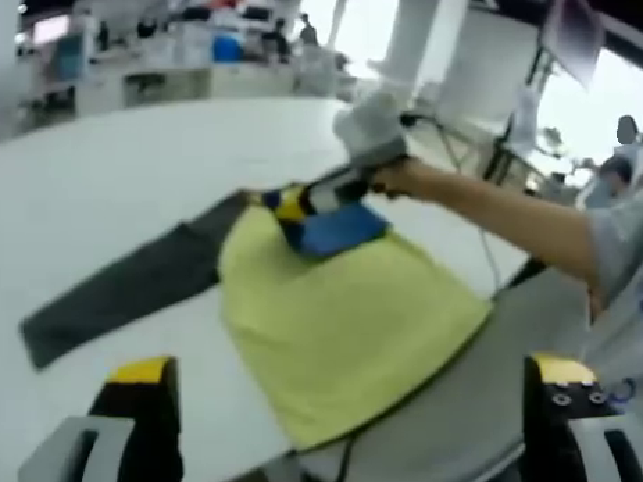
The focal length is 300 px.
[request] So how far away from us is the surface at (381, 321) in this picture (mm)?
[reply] 380
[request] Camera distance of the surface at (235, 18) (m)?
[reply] 4.446
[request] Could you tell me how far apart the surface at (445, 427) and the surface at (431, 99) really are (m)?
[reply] 4.398
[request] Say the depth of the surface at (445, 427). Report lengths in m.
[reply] 0.244
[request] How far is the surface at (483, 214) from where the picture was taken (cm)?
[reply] 27.9
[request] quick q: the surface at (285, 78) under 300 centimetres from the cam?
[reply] yes
